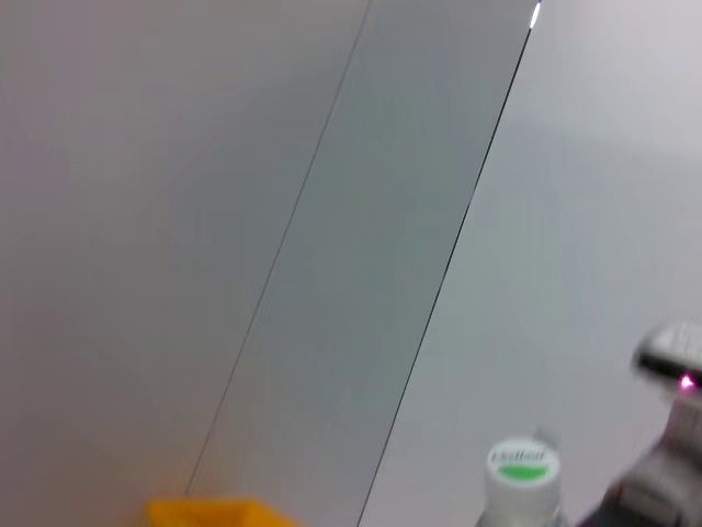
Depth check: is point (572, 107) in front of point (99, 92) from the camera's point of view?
Nope
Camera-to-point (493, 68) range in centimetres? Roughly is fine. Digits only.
89
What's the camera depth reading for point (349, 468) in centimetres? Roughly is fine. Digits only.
85
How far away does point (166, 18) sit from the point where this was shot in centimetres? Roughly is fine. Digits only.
43
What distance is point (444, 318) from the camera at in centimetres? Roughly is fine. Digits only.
93
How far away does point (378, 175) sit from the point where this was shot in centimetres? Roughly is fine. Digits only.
71
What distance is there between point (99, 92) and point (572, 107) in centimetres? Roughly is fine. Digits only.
70
